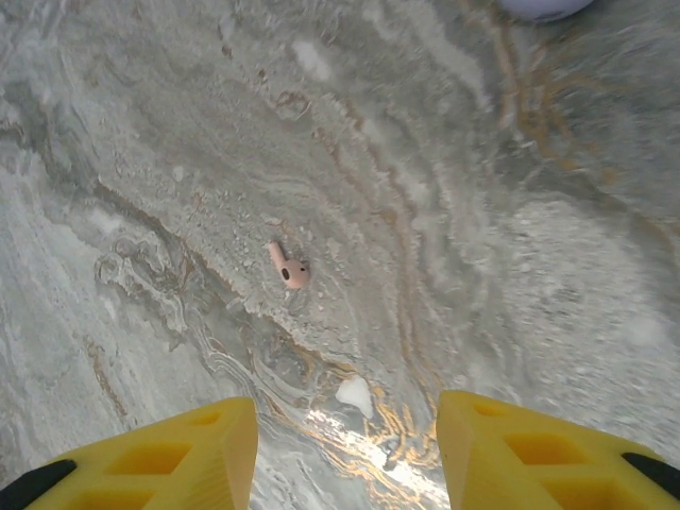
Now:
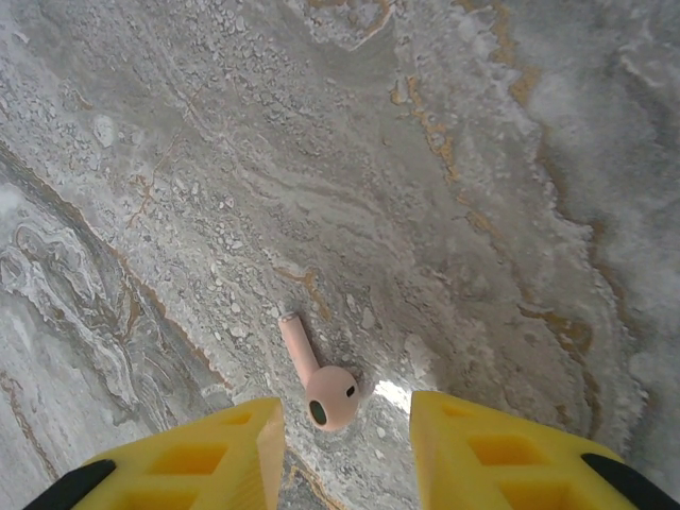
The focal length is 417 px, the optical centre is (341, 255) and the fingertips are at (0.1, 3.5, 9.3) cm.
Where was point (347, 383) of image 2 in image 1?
[301, 265]
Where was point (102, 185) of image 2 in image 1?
[174, 202]
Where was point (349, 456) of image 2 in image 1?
[306, 315]
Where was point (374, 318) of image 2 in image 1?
[312, 234]
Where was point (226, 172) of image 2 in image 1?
[242, 181]
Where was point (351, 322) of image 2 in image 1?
[302, 240]
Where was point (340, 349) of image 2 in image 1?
[298, 255]
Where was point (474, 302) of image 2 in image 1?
[352, 214]
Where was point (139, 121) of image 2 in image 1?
[198, 165]
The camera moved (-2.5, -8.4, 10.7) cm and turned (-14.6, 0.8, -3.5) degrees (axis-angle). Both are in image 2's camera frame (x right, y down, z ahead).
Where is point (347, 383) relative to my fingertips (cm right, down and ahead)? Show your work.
Same point in image 1: (301, 265)
Lens distortion: small
Corrected for the turn = (301, 265) rotated by (14.6, -0.8, 3.5) degrees = (297, 154)
Parallax in y = 154 − 383 = -229 px
Pixels from centre = 154 − 255 = -101 px
Depth = (focal length × move down − pixels from centre × move ahead) / parallax = (417 × (-8.4) − (-101) × 10.7) / (-229) = (-3502.8 − (-1080.7)) / (-229) = -2422.1 / (-229) = 10.6 cm
Right of the camera = (x − centre x) × depth / focal length = (347 − 341) × 10.6 / 417 = 0.2 cm
Down from the camera = (y − centre y) × depth / focal length = (383 − 255) × 10.6 / 417 = 3.3 cm
From the fingertips = (right, down, depth) − fingertips = (0.2, 3.3, 10.6) − (0.1, 3.5, 9.3) = (0.1, -0.2, 1.3) cm
If I closed now, would that point be between the fingertips? maybe
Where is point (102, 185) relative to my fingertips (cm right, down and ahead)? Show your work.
Same point in image 1: (174, 202)
Lens distortion: small
Corrected for the turn = (174, 202) rotated by (14.6, -0.8, 3.5) degrees = (162, 76)
Parallax in y = 76 − 185 = -109 px
Pixels from centre = 76 − 255 = -179 px
Depth = (focal length × move down − pixels from centre × move ahead) / parallax = (417 × (-8.4) − (-179) × 10.7) / (-109) = (-3502.8 − (-1915.3)) / (-109) = -1587.5 / (-109) = 14.6 cm
Right of the camera = (x − centre x) × depth / focal length = (102 − 341) × 14.6 / 417 = -8.4 cm
Down from the camera = (y − centre y) × depth / focal length = (185 − 255) × 14.6 / 417 = -2.5 cm
From the fingertips = (right, down, depth) − fingertips = (-8.4, -2.5, 14.6) − (0.1, 3.5, 9.3) = (-8.5, -6.0, 5.3) cm
If I closed now, would that point be between the fingertips? no
